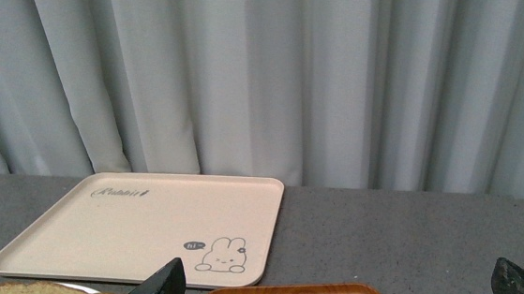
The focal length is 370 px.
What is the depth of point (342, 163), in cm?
66.9
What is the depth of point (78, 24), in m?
0.559
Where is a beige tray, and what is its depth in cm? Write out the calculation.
Location: (115, 229)
Edges: (32, 224), (272, 234)
Size in the image = √((272 − 32)² + (234 − 224)²) = 240 px
True size ≈ 38.0 cm
Depth = focal length × true size ÷ size in the image = 370 × 38.0 ÷ 240 = 58.6 cm
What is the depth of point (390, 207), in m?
0.630
